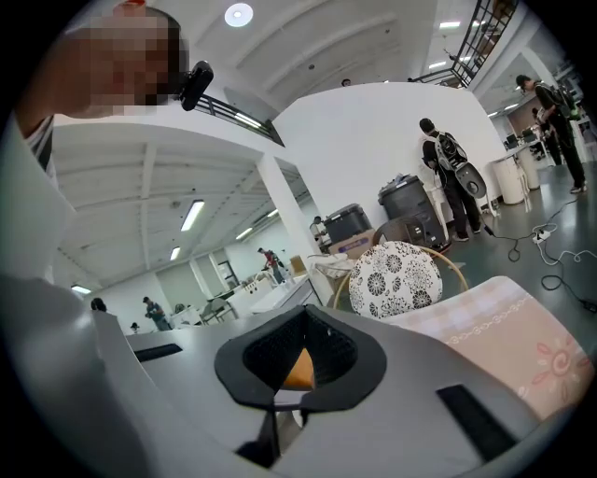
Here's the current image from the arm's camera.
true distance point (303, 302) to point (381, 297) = 3.8 feet
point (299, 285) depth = 5.2 feet
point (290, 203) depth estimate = 6.4 feet
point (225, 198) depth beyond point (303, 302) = 4.6 feet
